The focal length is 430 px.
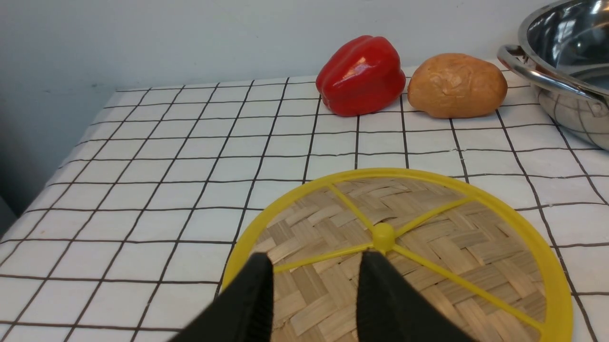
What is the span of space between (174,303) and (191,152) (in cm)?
18.9

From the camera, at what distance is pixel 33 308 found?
0.304m

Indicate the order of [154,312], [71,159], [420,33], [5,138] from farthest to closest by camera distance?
[5,138], [420,33], [71,159], [154,312]

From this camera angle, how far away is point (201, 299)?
0.297 metres

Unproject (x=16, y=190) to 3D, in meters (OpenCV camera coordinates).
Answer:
(-0.480, 0.023, 0.715)

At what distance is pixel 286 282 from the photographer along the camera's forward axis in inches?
11.02

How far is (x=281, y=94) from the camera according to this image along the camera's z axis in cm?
53.0

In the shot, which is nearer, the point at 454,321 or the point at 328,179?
the point at 454,321

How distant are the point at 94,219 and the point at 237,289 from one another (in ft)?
1.081

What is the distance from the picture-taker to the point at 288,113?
49.0 centimetres

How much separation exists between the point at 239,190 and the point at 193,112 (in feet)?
0.559

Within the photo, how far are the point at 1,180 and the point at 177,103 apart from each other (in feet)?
1.257

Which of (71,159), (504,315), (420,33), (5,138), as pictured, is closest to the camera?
(504,315)

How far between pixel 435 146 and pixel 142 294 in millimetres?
284

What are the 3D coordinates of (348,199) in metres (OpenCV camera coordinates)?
(0.033, 0.018, 0.338)

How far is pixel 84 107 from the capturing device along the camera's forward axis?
24.09 inches

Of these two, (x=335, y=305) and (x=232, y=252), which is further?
(x=232, y=252)

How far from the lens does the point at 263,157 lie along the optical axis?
16.78 inches

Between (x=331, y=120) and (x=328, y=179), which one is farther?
(x=331, y=120)

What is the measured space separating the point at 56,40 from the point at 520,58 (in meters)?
0.545

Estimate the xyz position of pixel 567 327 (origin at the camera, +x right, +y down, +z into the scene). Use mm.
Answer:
(145, 84, 238)

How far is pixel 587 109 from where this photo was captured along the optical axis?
35.2 centimetres

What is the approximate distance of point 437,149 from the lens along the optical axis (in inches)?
15.99
